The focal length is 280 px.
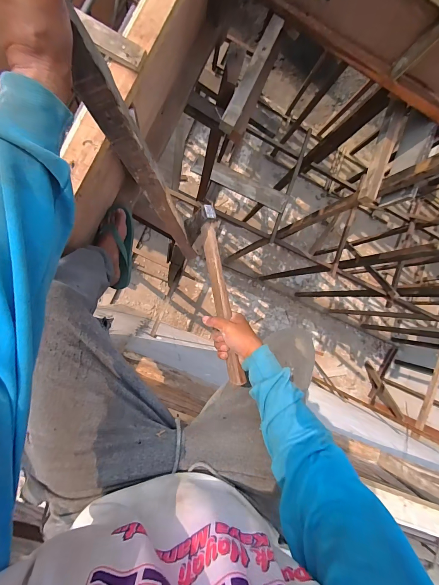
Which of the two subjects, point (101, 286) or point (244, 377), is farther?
point (101, 286)

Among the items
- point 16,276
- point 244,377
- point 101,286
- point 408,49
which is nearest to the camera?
point 16,276

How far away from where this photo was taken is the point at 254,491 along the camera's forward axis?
1.506ft

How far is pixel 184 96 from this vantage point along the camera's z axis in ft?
3.09

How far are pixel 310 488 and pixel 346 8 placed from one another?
4.280ft

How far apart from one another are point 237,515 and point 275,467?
0.10 metres

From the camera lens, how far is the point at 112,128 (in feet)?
1.14

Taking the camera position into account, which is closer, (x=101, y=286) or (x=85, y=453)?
(x=85, y=453)

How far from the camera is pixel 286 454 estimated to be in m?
0.41

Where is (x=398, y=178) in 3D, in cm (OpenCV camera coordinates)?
(65.5, -41.7, 103.3)

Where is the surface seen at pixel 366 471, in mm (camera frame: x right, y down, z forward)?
(486, 593, 933)

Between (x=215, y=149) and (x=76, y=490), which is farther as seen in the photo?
(x=215, y=149)

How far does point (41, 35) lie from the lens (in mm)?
229

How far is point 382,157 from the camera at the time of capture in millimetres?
1118

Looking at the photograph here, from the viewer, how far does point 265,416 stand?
441 millimetres

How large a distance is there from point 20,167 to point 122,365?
0.34 meters

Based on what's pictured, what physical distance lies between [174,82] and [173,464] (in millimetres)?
1049

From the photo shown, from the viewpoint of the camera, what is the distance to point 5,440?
0.701ft

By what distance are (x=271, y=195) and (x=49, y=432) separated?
203.4 cm

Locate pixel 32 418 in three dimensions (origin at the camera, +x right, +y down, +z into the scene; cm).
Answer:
(-26.4, 17.8, 39.8)

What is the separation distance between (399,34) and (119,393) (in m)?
1.31

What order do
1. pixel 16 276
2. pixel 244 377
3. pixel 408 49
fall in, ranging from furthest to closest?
1. pixel 408 49
2. pixel 244 377
3. pixel 16 276

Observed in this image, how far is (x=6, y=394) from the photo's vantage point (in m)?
0.22
